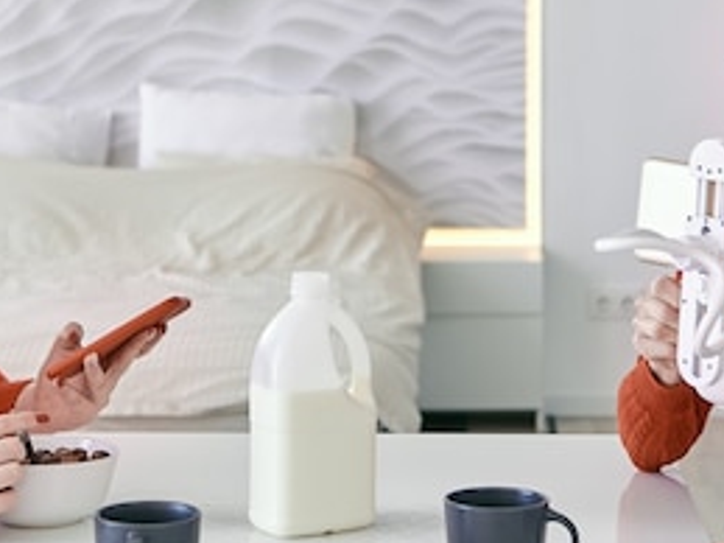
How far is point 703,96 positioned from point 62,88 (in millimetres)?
1793

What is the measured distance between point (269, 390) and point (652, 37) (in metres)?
4.17

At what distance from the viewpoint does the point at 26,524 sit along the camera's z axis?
5.63 ft

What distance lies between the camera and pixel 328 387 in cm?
166

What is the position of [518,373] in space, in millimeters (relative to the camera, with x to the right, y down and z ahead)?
(414, 270, 5392)

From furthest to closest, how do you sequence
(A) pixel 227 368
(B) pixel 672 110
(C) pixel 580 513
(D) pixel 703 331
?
(B) pixel 672 110 > (A) pixel 227 368 > (C) pixel 580 513 > (D) pixel 703 331

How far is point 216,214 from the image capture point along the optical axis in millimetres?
5133

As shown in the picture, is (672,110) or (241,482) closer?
(241,482)

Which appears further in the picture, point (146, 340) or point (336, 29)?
point (336, 29)

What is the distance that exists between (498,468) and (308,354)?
384 mm

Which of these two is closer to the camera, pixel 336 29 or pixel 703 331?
pixel 703 331

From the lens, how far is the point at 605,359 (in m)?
5.71

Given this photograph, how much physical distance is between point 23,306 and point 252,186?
39.8 inches

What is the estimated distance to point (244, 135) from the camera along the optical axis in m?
5.61

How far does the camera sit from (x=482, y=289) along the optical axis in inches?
212

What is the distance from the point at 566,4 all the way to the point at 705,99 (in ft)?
1.53

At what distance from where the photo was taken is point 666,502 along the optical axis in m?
1.84

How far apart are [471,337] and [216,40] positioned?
3.73 feet

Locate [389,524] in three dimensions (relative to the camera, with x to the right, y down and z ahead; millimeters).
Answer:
(24, 216, 1736)

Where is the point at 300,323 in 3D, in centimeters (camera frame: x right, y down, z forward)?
(-5, 4, 165)

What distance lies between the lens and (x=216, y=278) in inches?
188

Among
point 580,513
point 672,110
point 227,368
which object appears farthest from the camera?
point 672,110

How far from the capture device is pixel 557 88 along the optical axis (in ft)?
18.6
